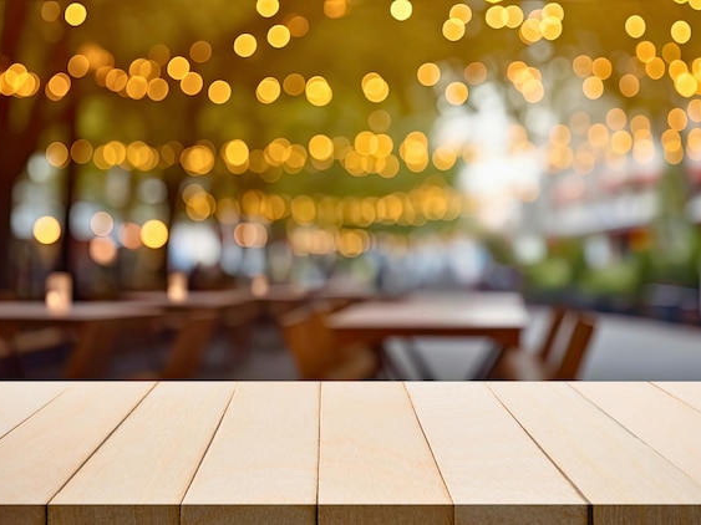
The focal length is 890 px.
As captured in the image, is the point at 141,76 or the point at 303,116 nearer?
the point at 141,76

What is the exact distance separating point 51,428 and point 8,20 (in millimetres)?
7766

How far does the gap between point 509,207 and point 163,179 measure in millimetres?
34746

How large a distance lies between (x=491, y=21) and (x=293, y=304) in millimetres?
3835

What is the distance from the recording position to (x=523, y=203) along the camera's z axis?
1774 inches

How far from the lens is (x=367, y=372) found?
4.84 metres

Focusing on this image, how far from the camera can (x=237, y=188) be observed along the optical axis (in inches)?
706

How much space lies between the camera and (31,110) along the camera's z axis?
8.66 meters

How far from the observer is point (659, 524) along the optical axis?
1.11m

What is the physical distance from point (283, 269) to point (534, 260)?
8.70 meters

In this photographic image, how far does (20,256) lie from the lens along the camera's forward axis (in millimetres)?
16358

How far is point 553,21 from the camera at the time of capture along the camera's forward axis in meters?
8.92

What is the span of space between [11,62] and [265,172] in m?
9.24

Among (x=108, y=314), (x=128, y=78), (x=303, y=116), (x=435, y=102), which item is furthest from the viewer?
(x=303, y=116)

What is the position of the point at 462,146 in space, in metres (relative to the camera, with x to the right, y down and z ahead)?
(2.50, -2.60, 19.86)

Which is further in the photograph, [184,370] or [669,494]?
[184,370]

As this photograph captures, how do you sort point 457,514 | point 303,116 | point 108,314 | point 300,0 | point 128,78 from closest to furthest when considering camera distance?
point 457,514, point 108,314, point 300,0, point 128,78, point 303,116

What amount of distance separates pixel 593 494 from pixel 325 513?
13.7 inches

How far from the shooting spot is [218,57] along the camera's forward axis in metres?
8.84

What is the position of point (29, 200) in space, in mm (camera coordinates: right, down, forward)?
(-9538, -1830, 26500)

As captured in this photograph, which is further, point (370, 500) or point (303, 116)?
point (303, 116)

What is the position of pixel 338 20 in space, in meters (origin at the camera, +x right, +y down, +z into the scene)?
(-0.14, -2.81, 10.32)

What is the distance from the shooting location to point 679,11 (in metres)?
8.48
